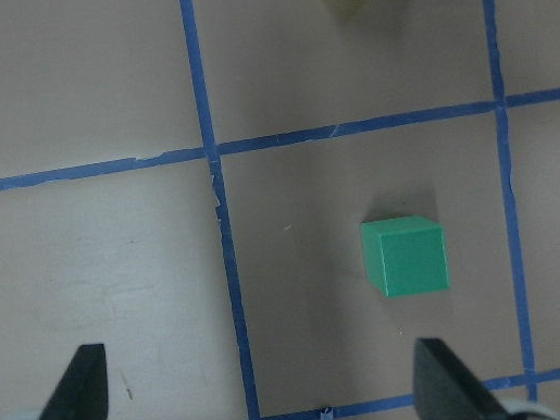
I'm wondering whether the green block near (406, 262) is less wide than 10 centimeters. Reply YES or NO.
YES

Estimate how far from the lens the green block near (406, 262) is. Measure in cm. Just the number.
36.9

